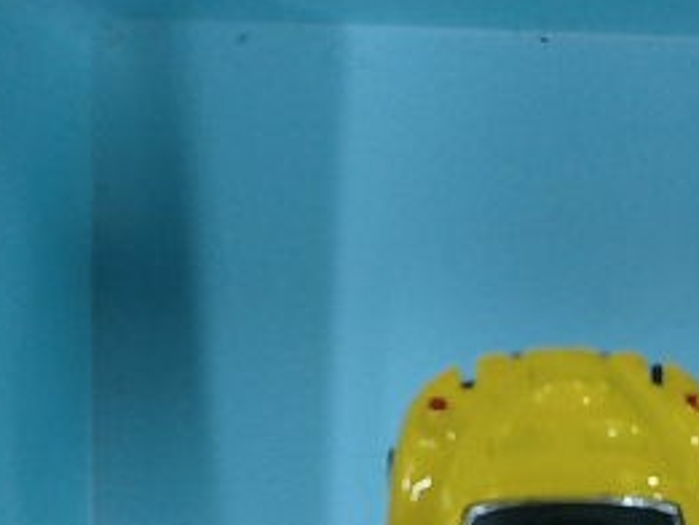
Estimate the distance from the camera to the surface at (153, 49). The camera is 30.0 centimetres from the surface at (153, 49).
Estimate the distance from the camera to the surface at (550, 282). The camera is 29.2 centimetres from the surface at (550, 282).
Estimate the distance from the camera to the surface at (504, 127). The camera is 29.3 centimetres from the surface at (504, 127).
